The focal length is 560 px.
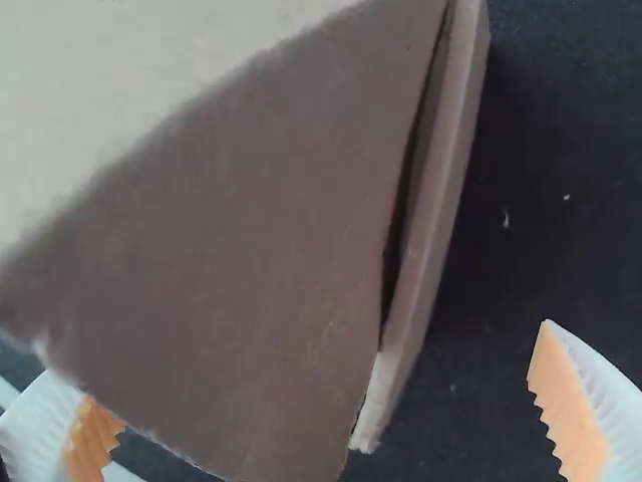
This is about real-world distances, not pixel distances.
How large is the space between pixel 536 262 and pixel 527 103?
2.43 inches

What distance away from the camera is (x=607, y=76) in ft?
0.594

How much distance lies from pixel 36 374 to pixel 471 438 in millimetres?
265

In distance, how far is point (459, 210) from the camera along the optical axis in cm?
20.8

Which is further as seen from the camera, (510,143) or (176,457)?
(176,457)

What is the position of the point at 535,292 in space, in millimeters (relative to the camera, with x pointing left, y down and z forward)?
(-81, 16, 203)

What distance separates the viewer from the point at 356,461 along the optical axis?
23.7cm

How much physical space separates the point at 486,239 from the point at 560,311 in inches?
1.67

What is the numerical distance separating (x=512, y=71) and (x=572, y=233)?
2.63 inches

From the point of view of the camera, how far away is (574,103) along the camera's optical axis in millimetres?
188

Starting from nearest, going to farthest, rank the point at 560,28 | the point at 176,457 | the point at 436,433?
1. the point at 560,28
2. the point at 436,433
3. the point at 176,457

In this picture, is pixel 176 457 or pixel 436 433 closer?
pixel 436 433

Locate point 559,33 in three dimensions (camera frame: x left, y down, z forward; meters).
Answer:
(-0.091, -0.087, 0.184)

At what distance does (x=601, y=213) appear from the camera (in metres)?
0.191

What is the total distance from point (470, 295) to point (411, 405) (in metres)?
0.054

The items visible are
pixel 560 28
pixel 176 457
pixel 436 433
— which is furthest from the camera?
pixel 176 457

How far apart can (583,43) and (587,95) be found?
0.022 m

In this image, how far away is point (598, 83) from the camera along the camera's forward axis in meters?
0.183

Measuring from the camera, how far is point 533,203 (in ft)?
0.653

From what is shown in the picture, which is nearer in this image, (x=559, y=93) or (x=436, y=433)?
(x=559, y=93)

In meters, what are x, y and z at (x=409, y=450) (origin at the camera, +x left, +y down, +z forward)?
(-0.036, 0.087, 0.229)

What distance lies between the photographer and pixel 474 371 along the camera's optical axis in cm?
21.5

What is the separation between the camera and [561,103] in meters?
0.189
